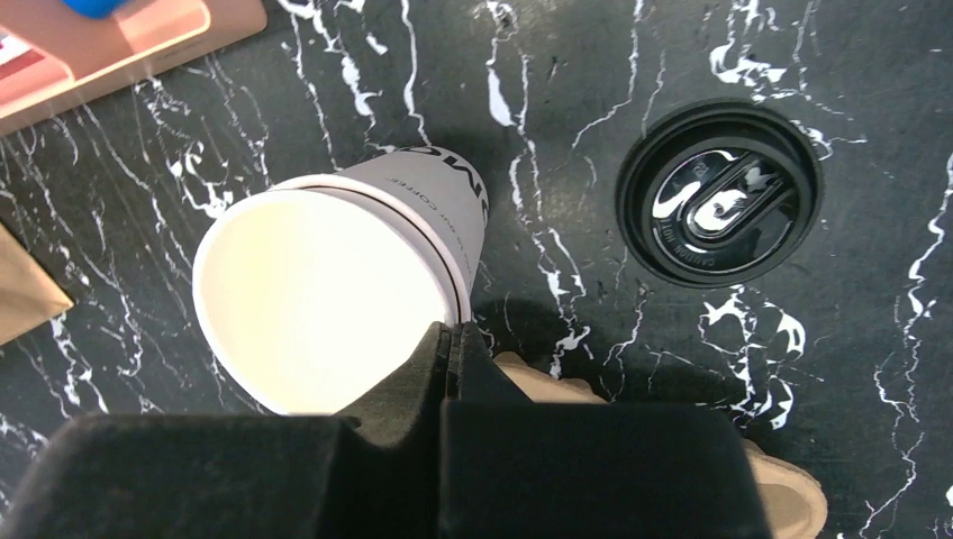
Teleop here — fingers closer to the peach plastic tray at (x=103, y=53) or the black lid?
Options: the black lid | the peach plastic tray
the black lid
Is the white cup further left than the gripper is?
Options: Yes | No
Yes
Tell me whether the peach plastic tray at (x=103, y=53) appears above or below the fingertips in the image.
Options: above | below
above
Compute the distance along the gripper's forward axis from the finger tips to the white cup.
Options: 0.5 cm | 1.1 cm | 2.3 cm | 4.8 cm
2.3 cm
